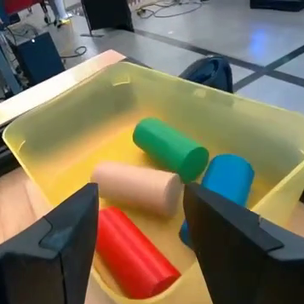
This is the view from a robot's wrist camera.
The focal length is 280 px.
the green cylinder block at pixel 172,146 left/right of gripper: Right
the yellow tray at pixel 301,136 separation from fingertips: 0.091 m
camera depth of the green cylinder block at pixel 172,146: 0.202 m
